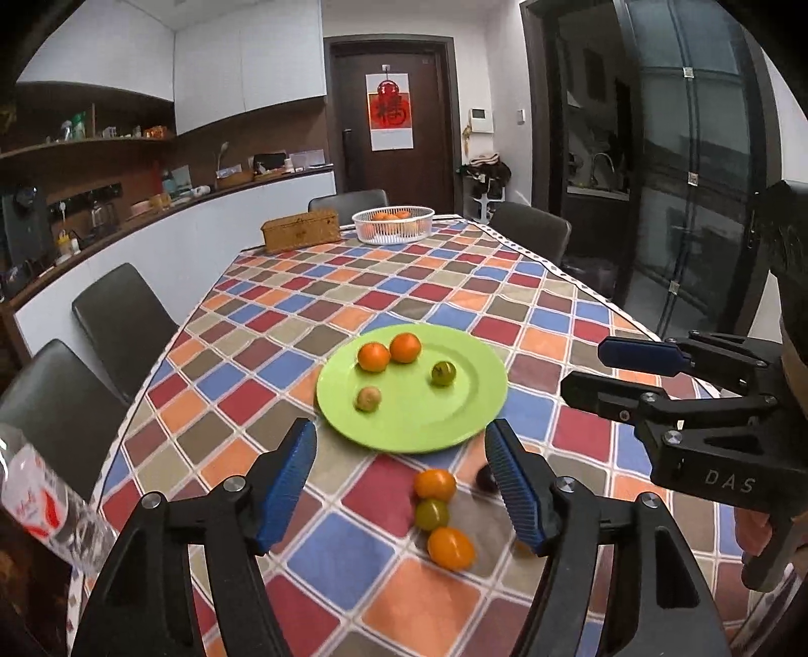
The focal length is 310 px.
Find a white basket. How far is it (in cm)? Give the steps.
Location: (397, 231)
Edge pixels: (356, 229), (432, 220)
Apparent size = sqrt((432 - 356)^2 + (229 - 220)^2) = 77 px
Physical size ≈ 23.3 cm
Distance = focal length * physical size / apparent size = 310 * 23.3 / 77 = 93.8 cm
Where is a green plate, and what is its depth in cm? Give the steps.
Location: (419, 416)
Edge pixels: (316, 388), (507, 388)
Apparent size = 507 - 316 = 191 px
Physical size ≈ 21.6 cm
Distance = focal length * physical size / apparent size = 310 * 21.6 / 191 = 35.1 cm
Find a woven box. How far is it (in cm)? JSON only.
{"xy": [298, 231], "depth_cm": 91.2}
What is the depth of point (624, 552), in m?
0.053
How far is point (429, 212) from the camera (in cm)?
95.0
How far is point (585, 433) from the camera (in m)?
0.283
